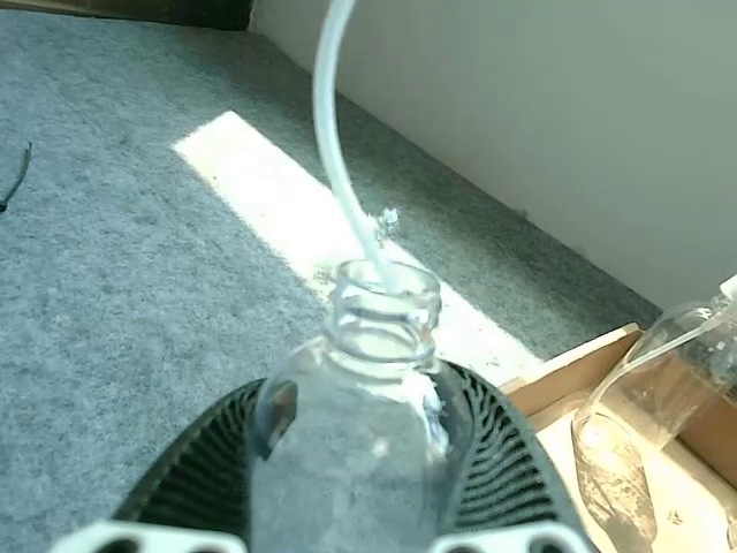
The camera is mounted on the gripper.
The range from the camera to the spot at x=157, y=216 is 32.3 cm.
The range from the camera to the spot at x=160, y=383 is 23.0 cm.
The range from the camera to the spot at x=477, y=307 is 35.1 cm.
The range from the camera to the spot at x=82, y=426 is 20.4 cm.
